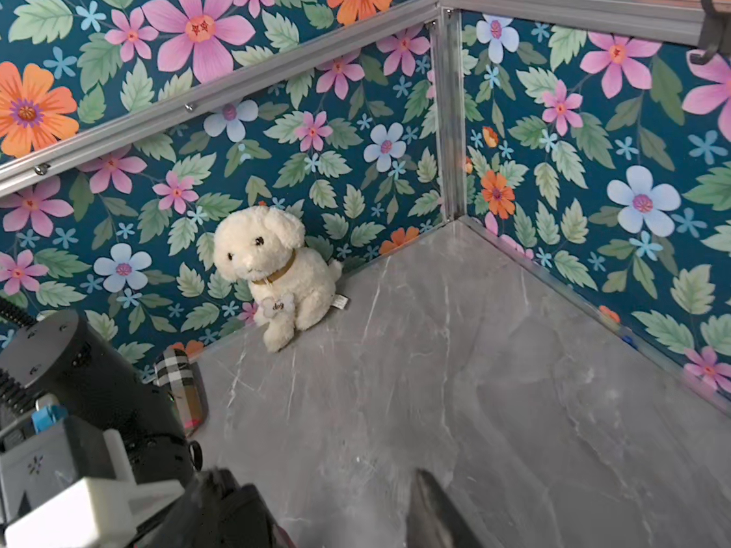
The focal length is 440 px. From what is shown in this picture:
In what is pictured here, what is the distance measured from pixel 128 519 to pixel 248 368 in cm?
59.5

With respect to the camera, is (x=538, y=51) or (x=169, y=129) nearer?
(x=169, y=129)

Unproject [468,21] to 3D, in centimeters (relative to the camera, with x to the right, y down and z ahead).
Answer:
(15.5, -37.0, 70.0)

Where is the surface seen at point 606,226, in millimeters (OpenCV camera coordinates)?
(320, -63, 656)

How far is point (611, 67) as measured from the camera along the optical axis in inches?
21.53

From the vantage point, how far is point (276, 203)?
0.76 m

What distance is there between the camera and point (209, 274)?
0.76m

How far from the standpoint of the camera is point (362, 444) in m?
0.62

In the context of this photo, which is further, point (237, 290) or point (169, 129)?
point (237, 290)

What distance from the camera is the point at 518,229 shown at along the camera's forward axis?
2.681 ft

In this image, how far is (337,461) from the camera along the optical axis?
23.73 inches

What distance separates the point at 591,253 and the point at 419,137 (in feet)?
1.10

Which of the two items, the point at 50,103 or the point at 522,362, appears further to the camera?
the point at 522,362

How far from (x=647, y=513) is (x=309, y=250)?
531 millimetres

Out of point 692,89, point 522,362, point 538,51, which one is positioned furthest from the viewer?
point 522,362

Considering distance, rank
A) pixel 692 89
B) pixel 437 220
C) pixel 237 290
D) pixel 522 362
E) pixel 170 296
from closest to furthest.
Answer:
1. pixel 692 89
2. pixel 522 362
3. pixel 170 296
4. pixel 237 290
5. pixel 437 220

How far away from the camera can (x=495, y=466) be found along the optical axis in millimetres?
580

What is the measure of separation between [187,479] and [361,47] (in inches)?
24.87

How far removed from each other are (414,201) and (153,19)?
56.5 cm

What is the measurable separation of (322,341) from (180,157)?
1.196 ft

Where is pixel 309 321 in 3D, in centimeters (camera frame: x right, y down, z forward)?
(-10.0, 7.5, 75.2)

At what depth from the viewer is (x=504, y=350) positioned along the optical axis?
69.6cm

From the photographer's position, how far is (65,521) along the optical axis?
136mm
